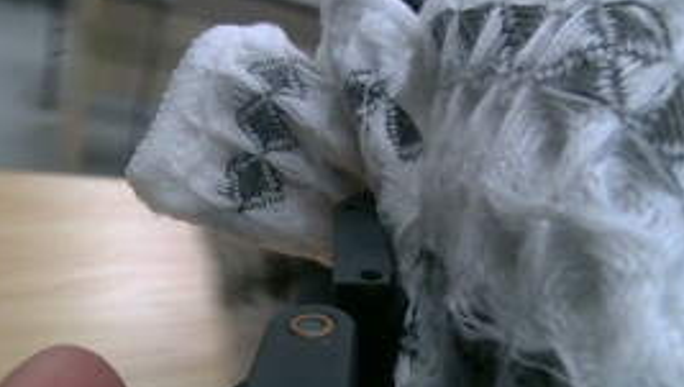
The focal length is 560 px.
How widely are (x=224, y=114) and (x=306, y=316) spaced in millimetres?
49

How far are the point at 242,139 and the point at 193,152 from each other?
0.010 meters

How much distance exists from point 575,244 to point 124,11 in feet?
4.851

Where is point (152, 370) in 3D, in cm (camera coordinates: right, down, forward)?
(-9.6, 8.9, 27.6)

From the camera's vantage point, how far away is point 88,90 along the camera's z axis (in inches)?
56.82

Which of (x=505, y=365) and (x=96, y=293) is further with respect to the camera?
(x=96, y=293)

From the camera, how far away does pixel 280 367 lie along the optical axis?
0.068 meters

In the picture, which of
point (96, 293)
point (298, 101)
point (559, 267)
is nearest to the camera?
point (559, 267)

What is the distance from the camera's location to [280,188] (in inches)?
4.42

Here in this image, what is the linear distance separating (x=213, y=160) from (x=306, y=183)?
0.062 ft

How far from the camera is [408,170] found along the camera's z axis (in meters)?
0.094

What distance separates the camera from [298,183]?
11.2 centimetres

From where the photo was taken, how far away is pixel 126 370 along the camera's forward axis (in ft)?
0.889

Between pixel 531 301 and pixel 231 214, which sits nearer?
pixel 531 301

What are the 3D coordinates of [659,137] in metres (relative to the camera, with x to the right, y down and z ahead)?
(0.037, -0.007, 0.064)

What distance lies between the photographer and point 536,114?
0.234 ft

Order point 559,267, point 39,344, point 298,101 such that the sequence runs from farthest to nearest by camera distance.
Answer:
point 39,344 → point 298,101 → point 559,267

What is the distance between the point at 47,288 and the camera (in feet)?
0.999

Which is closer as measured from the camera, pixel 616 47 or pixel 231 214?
pixel 616 47

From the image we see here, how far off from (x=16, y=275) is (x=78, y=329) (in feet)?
0.178

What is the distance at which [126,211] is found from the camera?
398 mm

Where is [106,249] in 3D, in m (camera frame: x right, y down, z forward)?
(-0.149, 0.036, 0.352)

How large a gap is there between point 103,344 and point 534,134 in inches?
10.62
